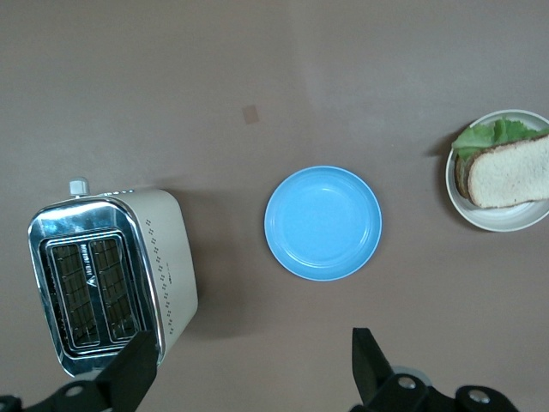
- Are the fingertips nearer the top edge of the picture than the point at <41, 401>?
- Yes
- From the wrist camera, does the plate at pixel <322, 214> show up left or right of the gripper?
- Right
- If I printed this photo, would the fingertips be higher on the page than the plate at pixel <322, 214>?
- No
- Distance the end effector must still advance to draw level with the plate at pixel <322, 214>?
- 17 inches
